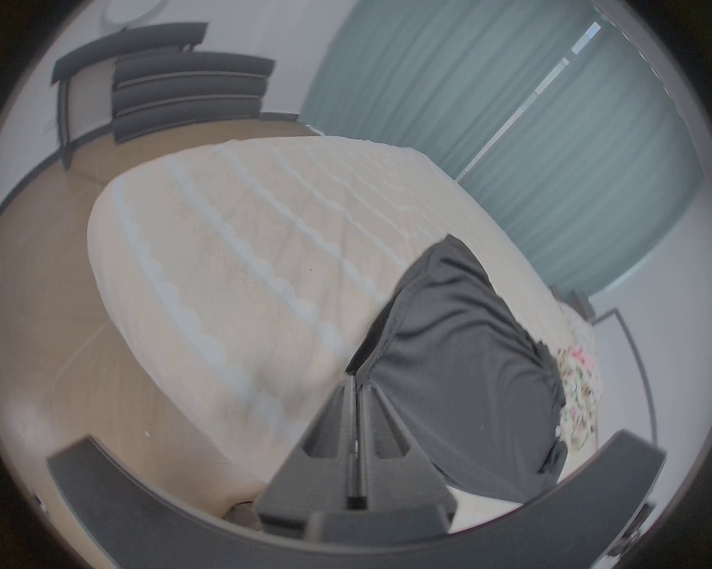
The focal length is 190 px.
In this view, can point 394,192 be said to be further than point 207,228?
Yes

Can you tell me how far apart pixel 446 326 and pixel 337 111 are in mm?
2069

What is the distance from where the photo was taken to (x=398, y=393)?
0.153 metres

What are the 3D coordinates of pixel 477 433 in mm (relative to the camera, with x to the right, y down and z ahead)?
(144, 176, 167)

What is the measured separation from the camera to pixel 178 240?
0.135 metres

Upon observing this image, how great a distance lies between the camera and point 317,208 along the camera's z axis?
250 millimetres

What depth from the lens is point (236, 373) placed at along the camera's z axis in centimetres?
11.5

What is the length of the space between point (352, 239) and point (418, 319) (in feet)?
0.418

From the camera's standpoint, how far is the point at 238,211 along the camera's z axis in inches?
7.22

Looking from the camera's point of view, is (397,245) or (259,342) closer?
(259,342)

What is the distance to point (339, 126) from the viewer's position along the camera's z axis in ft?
4.912

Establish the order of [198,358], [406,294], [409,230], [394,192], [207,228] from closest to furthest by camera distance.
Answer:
[198,358] < [207,228] < [406,294] < [409,230] < [394,192]

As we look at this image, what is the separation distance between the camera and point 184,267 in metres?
0.129

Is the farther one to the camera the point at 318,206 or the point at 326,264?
the point at 318,206

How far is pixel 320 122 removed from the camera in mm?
1548

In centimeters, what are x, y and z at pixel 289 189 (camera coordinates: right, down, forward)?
(-9.2, -13.2, 24.3)

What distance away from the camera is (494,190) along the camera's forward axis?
1.186 metres

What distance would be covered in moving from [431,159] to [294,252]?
1612 millimetres

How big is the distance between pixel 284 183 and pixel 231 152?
99 millimetres

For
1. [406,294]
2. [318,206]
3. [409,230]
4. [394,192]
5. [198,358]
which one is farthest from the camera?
[394,192]

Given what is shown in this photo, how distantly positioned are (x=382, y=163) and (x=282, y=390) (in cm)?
58.2

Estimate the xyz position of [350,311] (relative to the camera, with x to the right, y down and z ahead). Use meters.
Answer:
(-0.004, 0.026, 0.187)

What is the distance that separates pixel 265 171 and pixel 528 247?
190.5 centimetres
